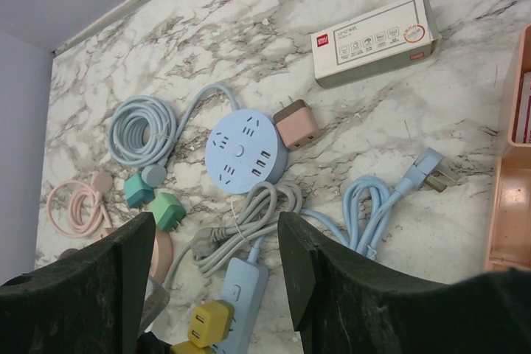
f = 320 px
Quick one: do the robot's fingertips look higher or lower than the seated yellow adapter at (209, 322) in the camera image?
higher
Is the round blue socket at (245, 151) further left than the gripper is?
no
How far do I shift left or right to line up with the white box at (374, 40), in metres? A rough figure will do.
right 0.15 metres
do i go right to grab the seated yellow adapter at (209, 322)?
no
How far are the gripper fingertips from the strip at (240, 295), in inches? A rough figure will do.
about 10 inches
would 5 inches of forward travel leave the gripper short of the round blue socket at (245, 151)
yes
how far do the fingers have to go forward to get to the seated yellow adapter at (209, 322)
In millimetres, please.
about 18 millimetres
